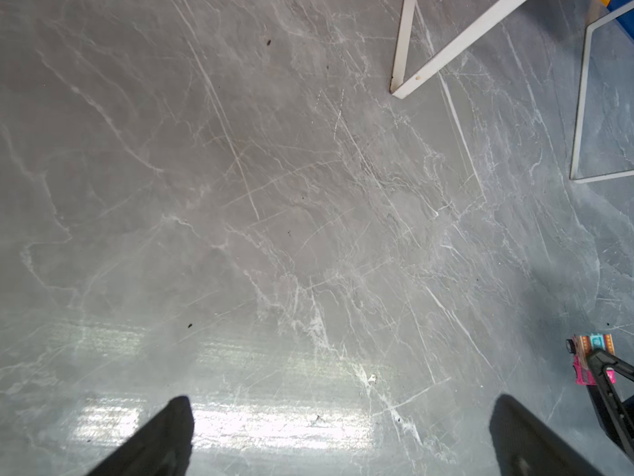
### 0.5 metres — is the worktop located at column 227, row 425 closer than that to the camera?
Yes.

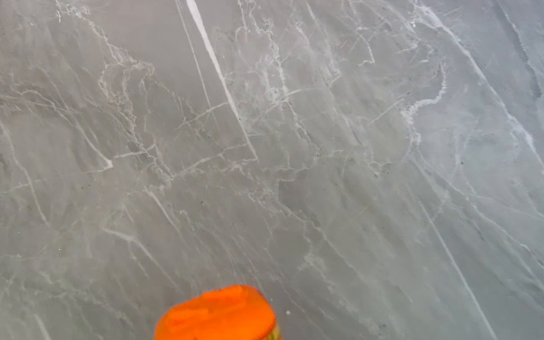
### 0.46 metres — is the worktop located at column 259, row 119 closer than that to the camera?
Yes.

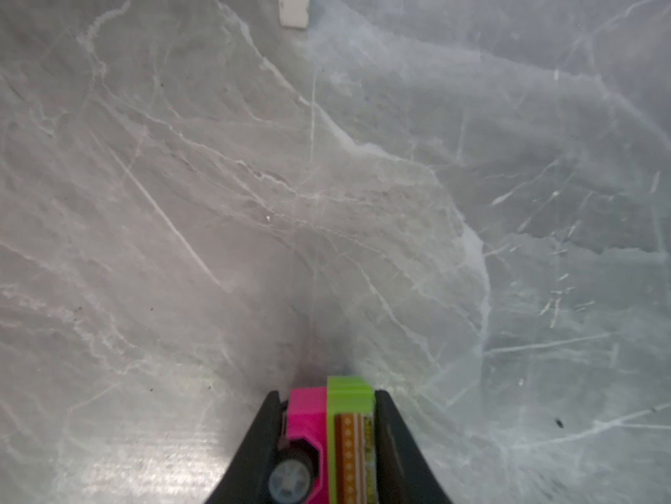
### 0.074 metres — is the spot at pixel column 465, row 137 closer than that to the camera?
No.

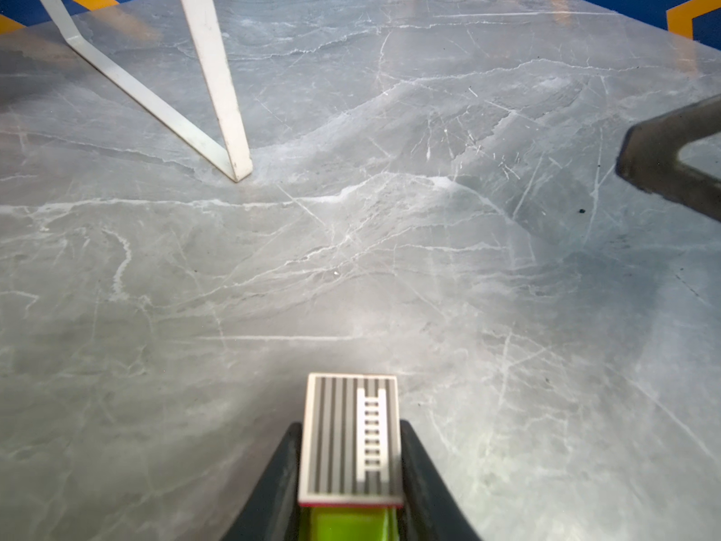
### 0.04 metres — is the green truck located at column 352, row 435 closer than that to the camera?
No.

